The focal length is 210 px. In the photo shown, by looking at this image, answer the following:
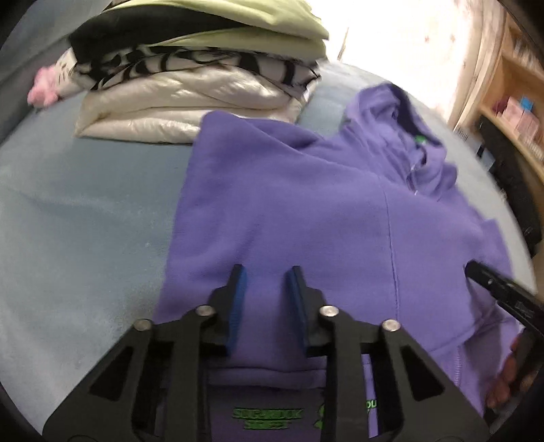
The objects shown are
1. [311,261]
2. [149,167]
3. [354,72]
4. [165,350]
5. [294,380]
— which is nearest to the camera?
[165,350]

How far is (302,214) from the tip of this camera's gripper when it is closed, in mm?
46

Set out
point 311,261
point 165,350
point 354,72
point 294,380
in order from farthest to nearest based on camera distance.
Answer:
1. point 354,72
2. point 311,261
3. point 294,380
4. point 165,350

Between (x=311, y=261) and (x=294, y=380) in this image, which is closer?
(x=294, y=380)

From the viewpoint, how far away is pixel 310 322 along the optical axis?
2.95 inches

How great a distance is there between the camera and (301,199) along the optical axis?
153 millimetres

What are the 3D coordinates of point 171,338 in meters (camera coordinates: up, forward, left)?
(-0.046, 0.063, 0.036)

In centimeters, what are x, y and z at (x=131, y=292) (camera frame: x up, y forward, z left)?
(-5.1, 11.1, 9.1)

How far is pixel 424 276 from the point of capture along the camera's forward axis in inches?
5.21

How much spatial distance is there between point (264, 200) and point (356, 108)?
10.00 inches

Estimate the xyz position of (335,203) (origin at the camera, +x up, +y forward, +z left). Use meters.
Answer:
(0.009, 0.153, -0.051)

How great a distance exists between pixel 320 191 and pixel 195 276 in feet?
0.358

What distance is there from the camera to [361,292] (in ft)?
0.398

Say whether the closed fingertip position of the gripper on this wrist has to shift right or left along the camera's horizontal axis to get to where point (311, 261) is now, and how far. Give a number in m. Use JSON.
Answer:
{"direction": "right", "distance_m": 0.029}

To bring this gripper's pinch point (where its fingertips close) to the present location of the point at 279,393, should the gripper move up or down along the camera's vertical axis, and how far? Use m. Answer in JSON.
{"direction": "down", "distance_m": 0.064}

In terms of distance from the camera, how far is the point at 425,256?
14.4 centimetres

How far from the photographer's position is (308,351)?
0.065 m

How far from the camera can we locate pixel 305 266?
129 mm

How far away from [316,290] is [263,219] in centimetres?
6.4

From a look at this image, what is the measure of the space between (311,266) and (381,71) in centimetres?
149.5

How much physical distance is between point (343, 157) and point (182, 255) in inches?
7.18

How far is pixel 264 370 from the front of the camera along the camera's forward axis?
0.287ft

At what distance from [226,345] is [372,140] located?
0.276 metres

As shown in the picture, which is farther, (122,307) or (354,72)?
(354,72)

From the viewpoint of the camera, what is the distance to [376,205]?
0.158 meters

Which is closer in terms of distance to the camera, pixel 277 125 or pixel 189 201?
pixel 189 201

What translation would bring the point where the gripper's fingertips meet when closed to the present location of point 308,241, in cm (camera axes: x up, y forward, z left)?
(1.8, 0.7, -2.7)
